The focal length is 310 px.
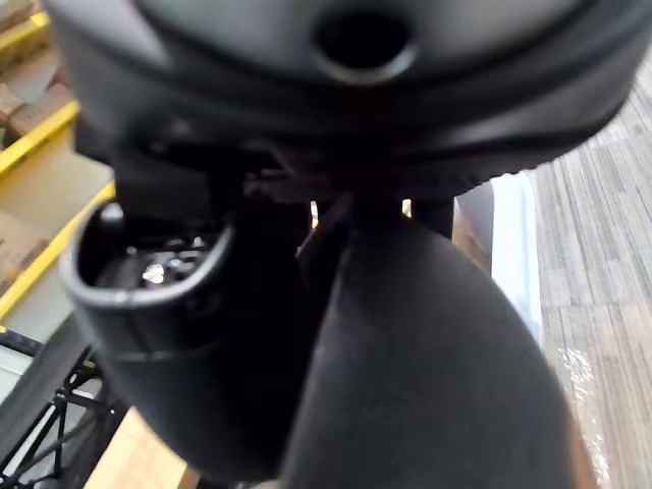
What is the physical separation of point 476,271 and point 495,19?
48 millimetres

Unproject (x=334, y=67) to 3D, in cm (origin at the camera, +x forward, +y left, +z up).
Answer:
(4.3, 0.0, 2.6)

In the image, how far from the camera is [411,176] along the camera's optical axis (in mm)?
60

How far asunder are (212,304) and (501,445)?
0.050m

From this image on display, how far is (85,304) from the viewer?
0.050 meters

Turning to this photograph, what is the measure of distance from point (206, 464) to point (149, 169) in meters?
0.062

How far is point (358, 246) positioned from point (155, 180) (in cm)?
4.1

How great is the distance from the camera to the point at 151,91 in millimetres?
46

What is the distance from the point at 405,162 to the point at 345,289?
2.6cm

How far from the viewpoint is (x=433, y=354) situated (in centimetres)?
5.3

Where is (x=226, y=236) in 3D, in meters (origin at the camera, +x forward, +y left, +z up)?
(0.054, 0.019, 0.002)

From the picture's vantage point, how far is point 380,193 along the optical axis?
65mm

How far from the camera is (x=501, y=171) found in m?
0.061

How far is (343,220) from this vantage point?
7.5 centimetres

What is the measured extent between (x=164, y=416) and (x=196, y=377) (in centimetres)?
1.4

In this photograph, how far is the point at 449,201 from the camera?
9.3 centimetres

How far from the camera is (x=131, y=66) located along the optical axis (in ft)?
0.146

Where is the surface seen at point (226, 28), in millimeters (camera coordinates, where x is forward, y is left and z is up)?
(40, 14, 29)
